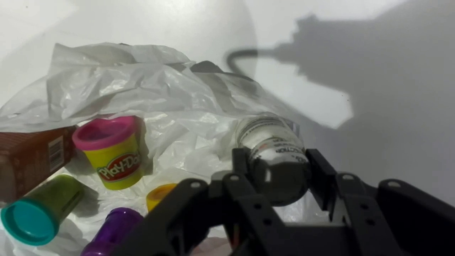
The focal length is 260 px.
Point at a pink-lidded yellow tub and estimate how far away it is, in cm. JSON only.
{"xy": [113, 153], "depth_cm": 21.4}
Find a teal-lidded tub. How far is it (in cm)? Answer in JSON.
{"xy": [41, 213], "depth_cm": 23.2}
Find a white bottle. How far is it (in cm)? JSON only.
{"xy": [273, 142], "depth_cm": 15.9}
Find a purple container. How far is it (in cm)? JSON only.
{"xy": [113, 231], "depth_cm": 26.3}
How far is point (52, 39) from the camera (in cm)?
22.6
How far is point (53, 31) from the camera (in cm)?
22.3
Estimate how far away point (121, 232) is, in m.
0.264
